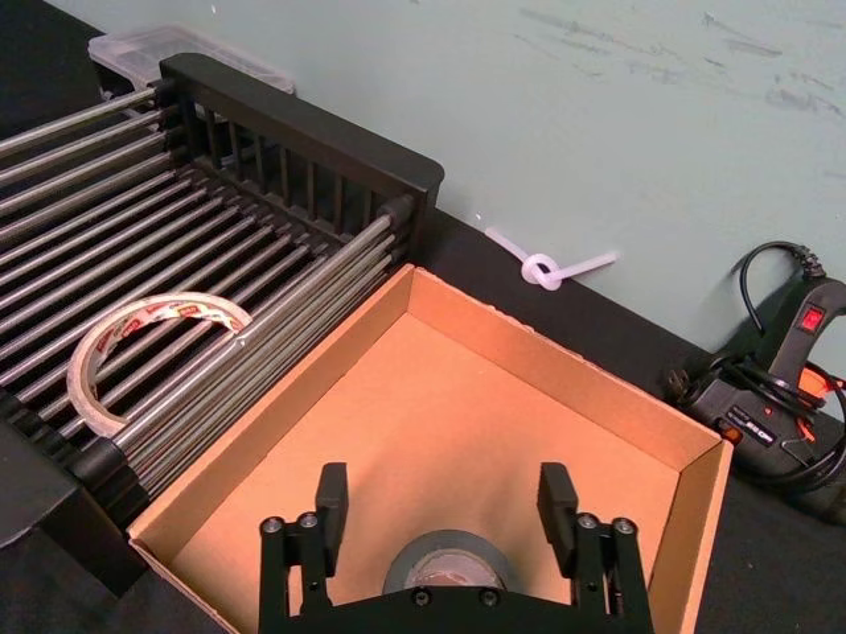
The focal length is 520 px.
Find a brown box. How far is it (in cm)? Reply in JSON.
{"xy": [442, 399], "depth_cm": 30.0}
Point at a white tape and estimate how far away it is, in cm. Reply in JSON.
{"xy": [115, 326], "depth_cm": 27.2}
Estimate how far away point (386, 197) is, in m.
0.32
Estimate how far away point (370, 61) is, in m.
0.38
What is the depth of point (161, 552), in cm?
21.3
